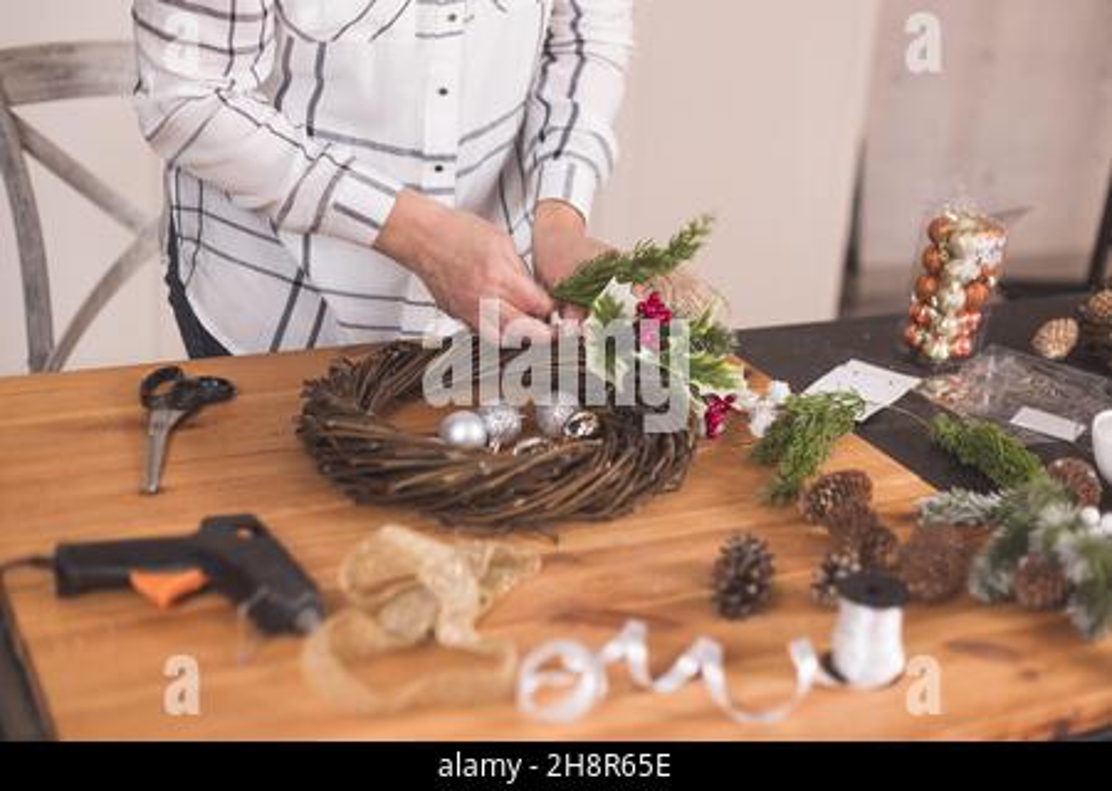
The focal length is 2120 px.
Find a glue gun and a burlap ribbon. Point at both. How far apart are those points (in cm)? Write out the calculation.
Glue gun: pixel (201, 569), depth ≈ 150.7 cm
Burlap ribbon: pixel (416, 614), depth ≈ 148.3 cm
Difference in the image plane ≈ 15.7 cm
Depth difference = 150.7 - 148.3 = 2.4 cm
Straight-line distance = √(difference in the image plane² + depth difference²) = √(15.7² + 2.4²) = 15.9 cm
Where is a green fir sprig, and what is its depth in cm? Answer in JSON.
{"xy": [633, 263], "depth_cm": 177.4}
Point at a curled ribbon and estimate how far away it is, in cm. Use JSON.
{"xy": [638, 668], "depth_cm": 144.3}
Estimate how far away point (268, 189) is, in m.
1.916
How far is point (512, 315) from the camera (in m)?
1.830
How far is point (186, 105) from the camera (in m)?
1.872
